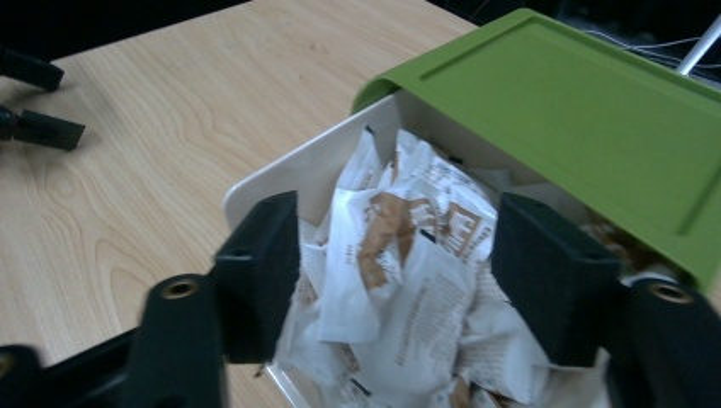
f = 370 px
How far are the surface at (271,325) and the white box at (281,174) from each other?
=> 90 millimeters.
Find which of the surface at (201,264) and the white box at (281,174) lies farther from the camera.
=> The surface at (201,264).
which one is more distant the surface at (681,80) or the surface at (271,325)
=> The surface at (681,80).
